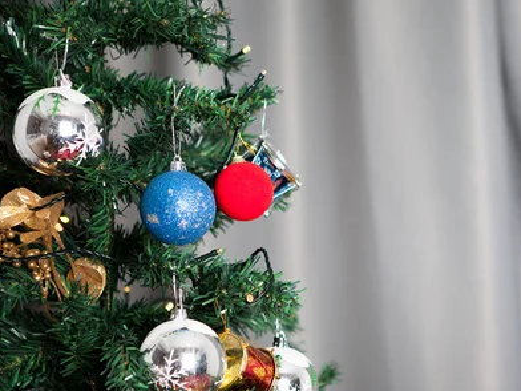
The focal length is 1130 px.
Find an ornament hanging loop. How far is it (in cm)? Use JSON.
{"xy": [174, 140], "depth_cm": 91.5}
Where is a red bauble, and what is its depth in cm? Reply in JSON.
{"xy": [243, 190], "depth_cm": 91.9}
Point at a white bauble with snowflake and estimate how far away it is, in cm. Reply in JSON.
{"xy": [57, 128], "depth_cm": 84.3}
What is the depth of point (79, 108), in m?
0.85
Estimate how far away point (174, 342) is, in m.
0.86
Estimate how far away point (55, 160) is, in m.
0.85
